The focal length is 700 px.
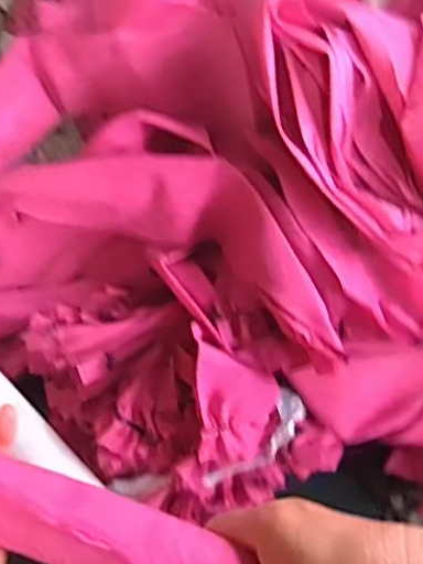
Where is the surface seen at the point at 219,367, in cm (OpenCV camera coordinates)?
(0.6, 6.5, 52.2)

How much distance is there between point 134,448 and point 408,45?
0.40m

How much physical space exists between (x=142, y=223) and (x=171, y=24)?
0.18m

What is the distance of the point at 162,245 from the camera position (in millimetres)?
600

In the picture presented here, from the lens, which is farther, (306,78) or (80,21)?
(80,21)

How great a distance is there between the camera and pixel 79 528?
0.35m

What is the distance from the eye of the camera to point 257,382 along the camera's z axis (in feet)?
1.75

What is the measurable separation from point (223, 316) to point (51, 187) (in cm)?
18.7

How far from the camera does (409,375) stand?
0.55m

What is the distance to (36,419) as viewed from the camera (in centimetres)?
57.0

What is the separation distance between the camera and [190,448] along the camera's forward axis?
55.2 cm

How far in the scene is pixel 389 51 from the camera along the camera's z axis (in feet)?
1.86

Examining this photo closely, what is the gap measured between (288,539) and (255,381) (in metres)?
0.19

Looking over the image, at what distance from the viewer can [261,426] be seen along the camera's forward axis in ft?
1.80

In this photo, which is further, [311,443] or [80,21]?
[80,21]

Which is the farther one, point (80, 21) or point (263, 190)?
point (80, 21)

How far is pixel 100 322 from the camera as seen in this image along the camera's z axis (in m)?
0.59

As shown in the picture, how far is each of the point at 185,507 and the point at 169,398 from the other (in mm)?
106

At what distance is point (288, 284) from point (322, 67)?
0.574 feet

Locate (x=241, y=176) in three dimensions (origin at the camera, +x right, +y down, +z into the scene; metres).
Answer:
(0.024, -0.084, 0.569)

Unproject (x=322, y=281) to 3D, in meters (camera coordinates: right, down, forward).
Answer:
(0.085, 0.000, 0.538)
